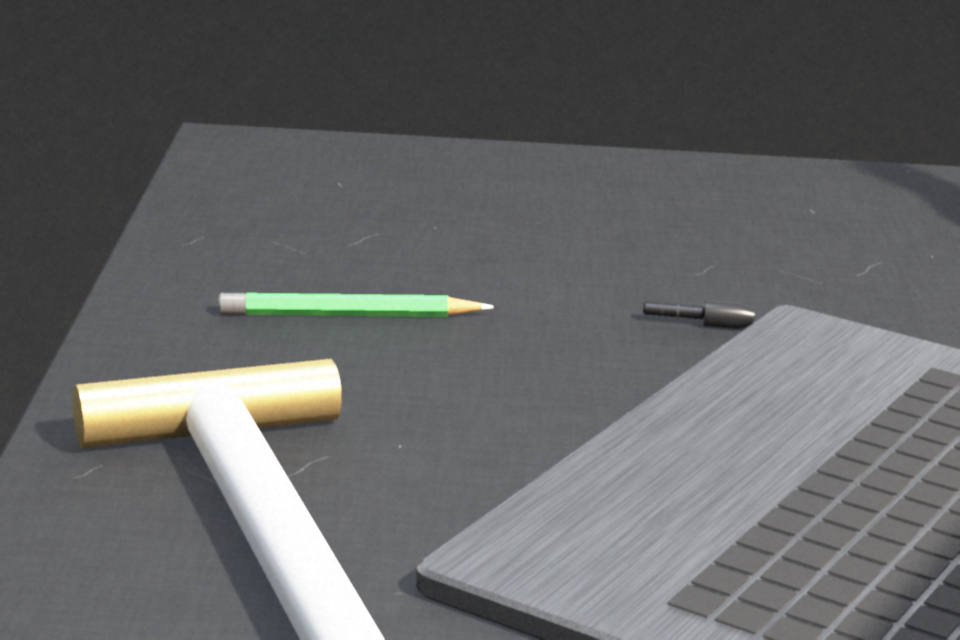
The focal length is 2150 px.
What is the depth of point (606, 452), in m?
0.890
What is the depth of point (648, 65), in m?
3.903
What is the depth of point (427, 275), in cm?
109.6
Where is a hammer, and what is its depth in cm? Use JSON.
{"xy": [245, 469], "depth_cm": 83.3}
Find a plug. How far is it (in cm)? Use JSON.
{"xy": [710, 313], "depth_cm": 104.3}
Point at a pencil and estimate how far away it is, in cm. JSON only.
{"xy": [344, 305], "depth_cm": 103.6}
